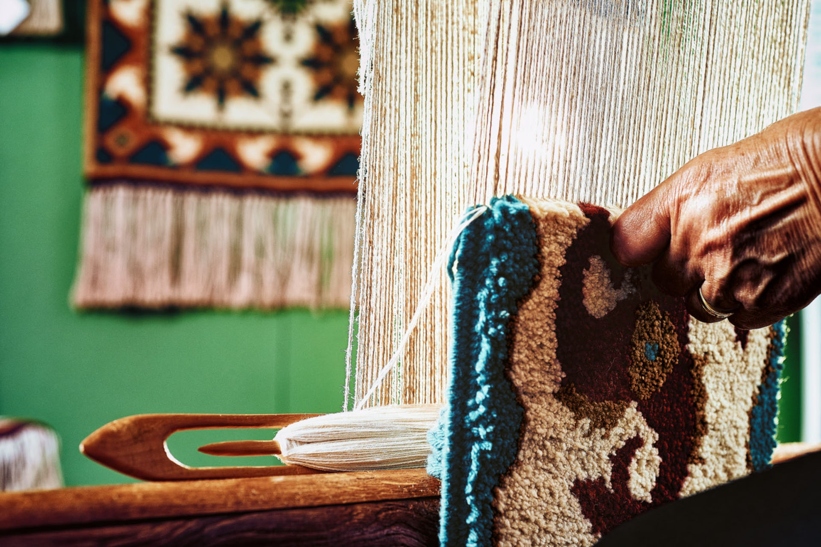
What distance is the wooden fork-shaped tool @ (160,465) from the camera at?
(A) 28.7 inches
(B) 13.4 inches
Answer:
B
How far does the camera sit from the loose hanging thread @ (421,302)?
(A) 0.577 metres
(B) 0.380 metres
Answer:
B
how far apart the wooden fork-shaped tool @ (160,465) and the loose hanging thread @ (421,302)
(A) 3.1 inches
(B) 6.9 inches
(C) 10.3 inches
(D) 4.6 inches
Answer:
B
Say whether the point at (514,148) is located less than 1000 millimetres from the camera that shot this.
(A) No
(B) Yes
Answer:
B
